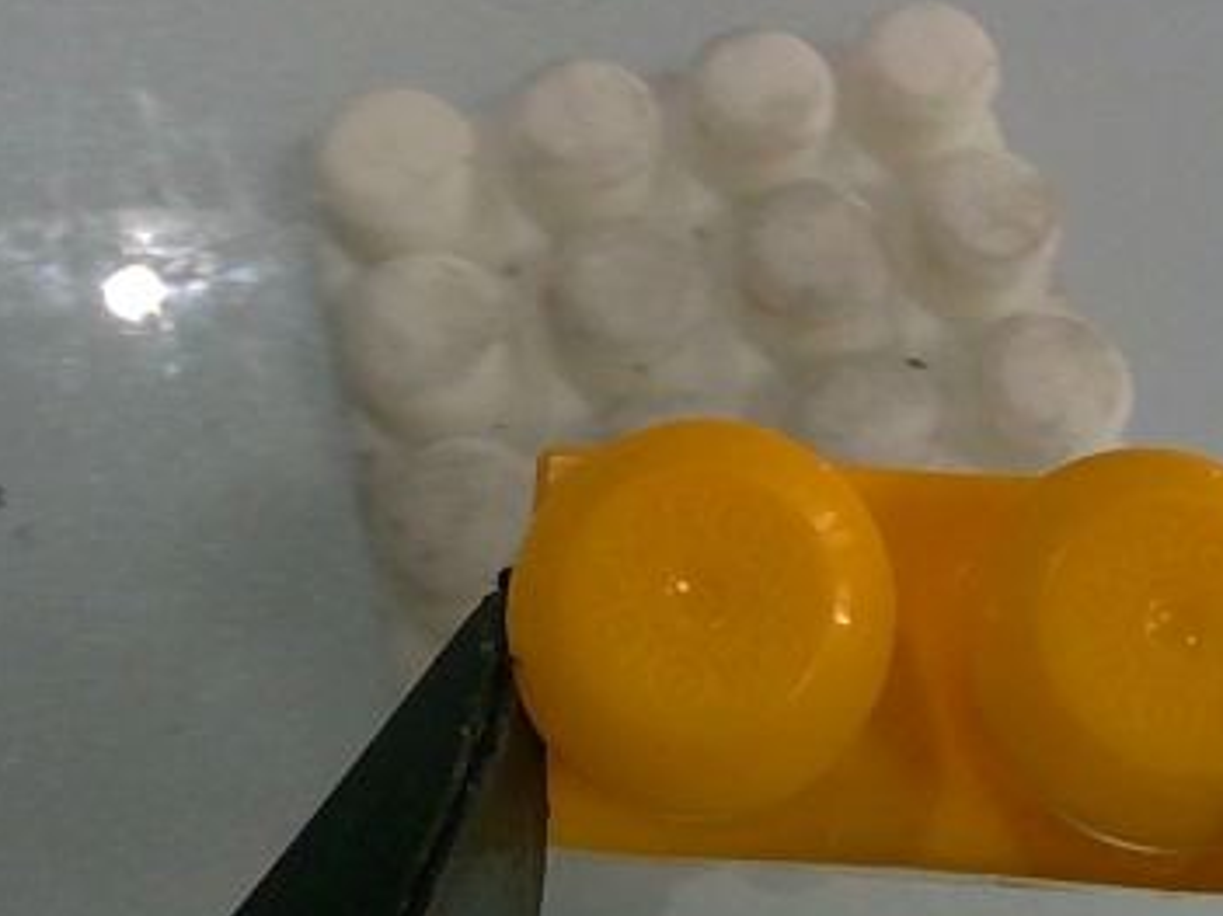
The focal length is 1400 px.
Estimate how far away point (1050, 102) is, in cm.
28.2
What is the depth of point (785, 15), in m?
0.284
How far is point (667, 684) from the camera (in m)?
0.088
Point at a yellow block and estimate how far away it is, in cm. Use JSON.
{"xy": [1074, 677], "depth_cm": 8.9}
